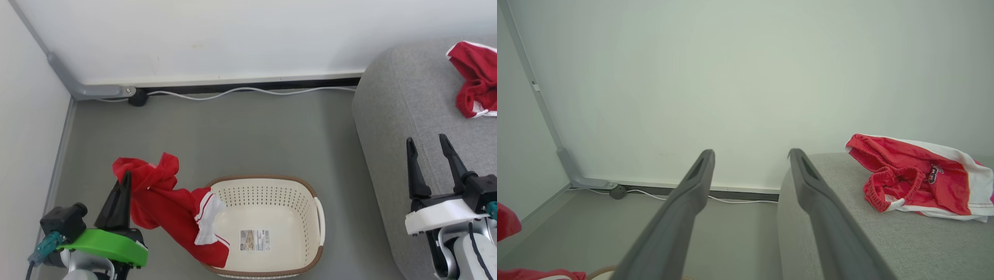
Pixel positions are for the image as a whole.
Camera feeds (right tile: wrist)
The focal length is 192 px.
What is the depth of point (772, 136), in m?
0.651
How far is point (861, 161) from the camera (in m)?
0.383
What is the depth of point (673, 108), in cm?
66.5
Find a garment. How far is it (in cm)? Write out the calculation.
Position in the image: (916, 175)
Edges: (916, 212), (924, 142)
Size in the image = √((924 − 916)² + (212 − 142)²) = 70 px
Real size ≈ 11.8 cm
Distance = focal length × real size ÷ size in the image = 192 × 11.8 ÷ 70 = 32.4 cm
